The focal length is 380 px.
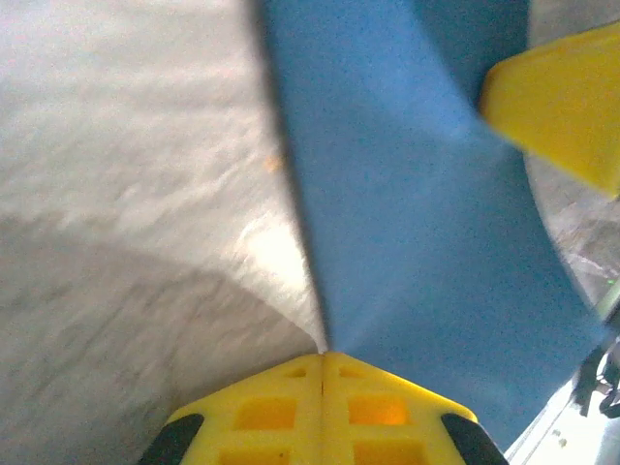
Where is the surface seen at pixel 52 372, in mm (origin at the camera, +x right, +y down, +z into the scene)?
(-40, 21, 57)

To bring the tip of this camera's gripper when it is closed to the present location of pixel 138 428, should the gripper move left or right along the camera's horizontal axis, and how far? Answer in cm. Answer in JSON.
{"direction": "left", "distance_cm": 3.3}

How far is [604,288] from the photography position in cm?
25.9

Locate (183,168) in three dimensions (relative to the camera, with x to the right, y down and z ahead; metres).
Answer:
(-0.021, -0.011, 0.061)

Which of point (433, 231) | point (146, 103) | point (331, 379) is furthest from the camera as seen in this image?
point (433, 231)

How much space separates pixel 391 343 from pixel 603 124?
0.239 ft

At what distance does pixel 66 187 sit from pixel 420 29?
79 millimetres

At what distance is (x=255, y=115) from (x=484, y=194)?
0.286ft

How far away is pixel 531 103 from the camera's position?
0.10 metres

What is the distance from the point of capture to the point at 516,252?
14.8 cm

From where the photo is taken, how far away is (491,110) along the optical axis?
104 mm

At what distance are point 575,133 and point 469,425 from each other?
0.236 feet

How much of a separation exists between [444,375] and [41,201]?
119mm

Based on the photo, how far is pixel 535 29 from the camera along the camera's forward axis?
0.12m

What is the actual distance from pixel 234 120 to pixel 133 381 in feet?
0.16

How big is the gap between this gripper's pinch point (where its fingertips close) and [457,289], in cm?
5.8

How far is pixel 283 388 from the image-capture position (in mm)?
73

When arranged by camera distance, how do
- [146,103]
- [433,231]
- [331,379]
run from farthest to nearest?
[433,231]
[331,379]
[146,103]

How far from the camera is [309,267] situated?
84 mm

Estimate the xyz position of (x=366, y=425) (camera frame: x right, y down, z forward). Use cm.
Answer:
(0.8, 3.1, 6.1)

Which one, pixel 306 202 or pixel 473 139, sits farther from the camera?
pixel 473 139

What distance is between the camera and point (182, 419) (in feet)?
0.20

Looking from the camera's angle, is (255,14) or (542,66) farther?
(542,66)

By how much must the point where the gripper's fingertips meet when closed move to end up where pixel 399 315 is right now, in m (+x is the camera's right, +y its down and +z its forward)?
(0.023, -0.012, 0.014)

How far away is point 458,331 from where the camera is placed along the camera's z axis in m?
0.13

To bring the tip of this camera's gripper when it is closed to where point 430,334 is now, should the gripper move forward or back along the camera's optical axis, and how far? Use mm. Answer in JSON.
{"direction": "forward", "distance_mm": 23}

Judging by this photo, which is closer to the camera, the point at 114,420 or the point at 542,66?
the point at 114,420
